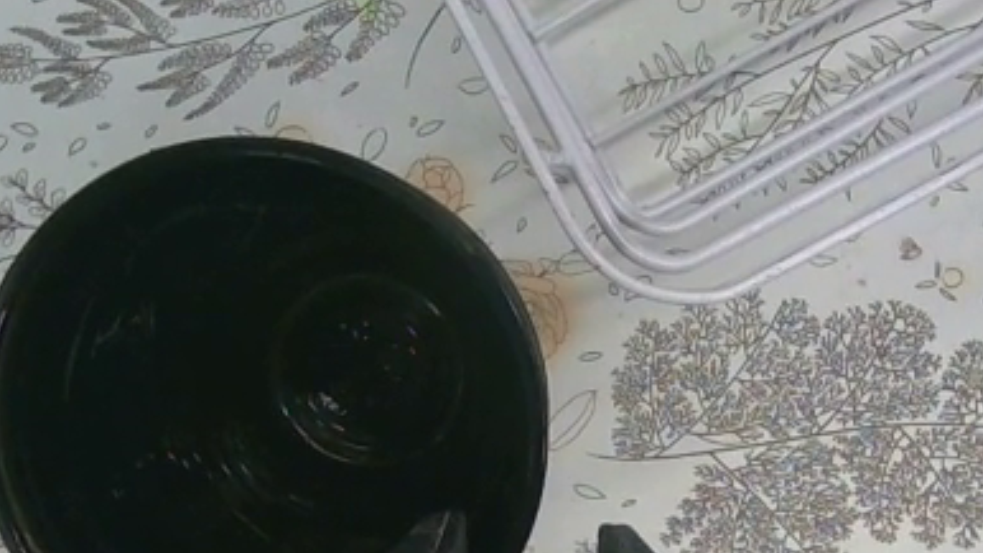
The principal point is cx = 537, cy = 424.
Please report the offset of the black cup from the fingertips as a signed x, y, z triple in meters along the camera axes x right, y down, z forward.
(-0.063, -0.032, 0.078)
